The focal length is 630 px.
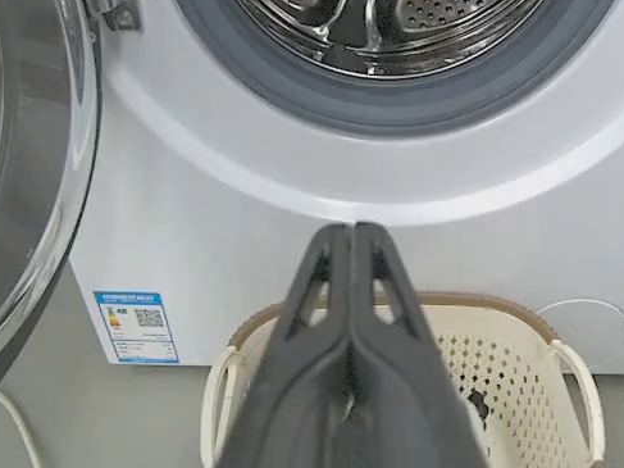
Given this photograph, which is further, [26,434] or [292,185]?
[26,434]

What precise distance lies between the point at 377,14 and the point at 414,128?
1.083 ft

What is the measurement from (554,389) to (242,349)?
0.28 m

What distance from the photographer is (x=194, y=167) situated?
0.54 m

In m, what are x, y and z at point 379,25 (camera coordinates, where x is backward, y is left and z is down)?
(-0.782, -0.086, -0.265)

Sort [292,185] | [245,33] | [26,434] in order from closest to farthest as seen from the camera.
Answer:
[245,33] < [292,185] < [26,434]

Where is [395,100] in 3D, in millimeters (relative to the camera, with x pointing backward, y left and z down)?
(-512, -69, -110)

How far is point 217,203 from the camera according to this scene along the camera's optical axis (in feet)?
1.83

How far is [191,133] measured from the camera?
53.7 centimetres

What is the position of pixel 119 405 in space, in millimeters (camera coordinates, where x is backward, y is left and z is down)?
(-713, 209, 188)

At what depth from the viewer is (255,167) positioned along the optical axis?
1.811 ft

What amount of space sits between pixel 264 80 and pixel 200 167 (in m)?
0.09

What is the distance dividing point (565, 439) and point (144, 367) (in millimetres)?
471

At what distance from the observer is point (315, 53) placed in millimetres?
534

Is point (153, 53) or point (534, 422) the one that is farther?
point (534, 422)

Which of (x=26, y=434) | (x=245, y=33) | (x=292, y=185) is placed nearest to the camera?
(x=245, y=33)

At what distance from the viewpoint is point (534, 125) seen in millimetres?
497

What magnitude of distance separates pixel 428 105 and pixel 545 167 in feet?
0.37

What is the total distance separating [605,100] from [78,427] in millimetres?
612

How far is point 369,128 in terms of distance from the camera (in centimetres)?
51.9

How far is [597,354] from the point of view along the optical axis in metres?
0.64

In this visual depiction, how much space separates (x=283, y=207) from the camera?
0.56m
